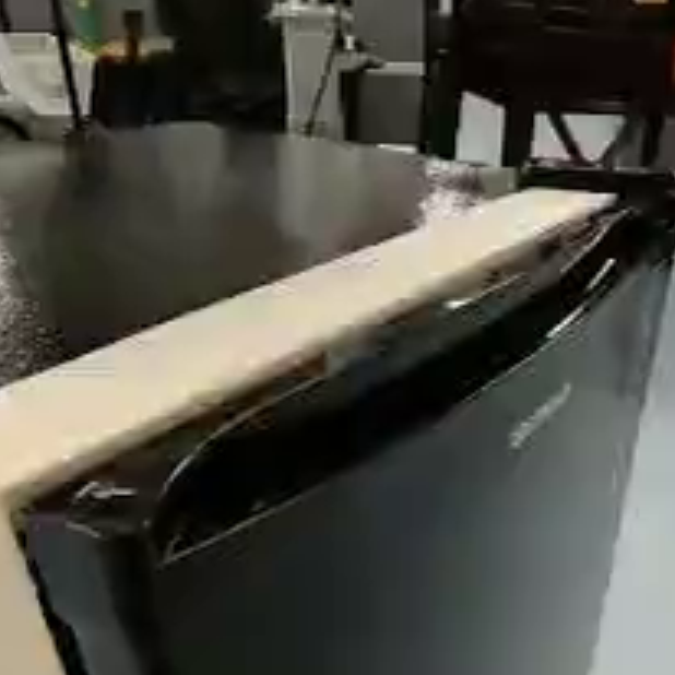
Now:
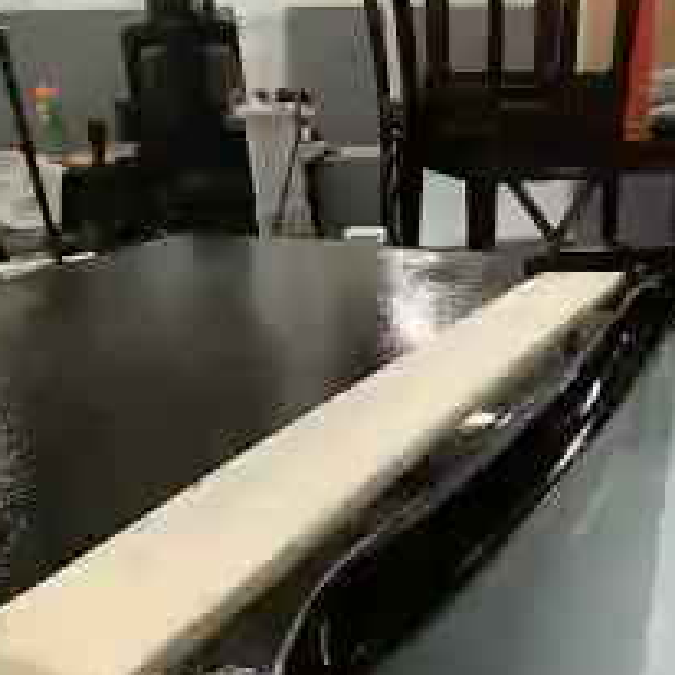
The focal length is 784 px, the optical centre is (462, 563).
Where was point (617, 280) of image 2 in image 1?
[605, 202]
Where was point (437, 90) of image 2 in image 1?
[486, 7]
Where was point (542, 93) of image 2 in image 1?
[593, 19]
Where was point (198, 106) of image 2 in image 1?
[240, 4]
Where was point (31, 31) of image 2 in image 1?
out of view
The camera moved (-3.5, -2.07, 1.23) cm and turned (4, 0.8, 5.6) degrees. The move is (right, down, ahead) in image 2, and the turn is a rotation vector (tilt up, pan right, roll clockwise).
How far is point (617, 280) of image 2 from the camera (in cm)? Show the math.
Match in image 1: (605, 202)
Lens distortion: small
Corrected for the turn = (605, 202) rotated by (-4, -0.8, -5.6) degrees = (558, 256)
Parallax in x = 558 - 617 = -59 px
Pixels from centre = 558 - 462 = 96 px
Depth = (focal length · move right - pixels from centre · move ahead) / parallax = (784 · (-3.5) - 96 · 1.23) / (-59) = (-2744 - 118.08) / (-59) = -2862.08 / (-59) = 48.5 cm
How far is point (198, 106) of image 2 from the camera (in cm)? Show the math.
Match in image 1: (240, 4)
Lens distortion: small
Corrected for the turn = (240, 4) rotated by (-4, -0.8, -5.6) degrees = (189, 104)
Parallax in x = 189 - 198 = -9 px, too small to triangulate
Estimated depth ≈ 227.3 cm
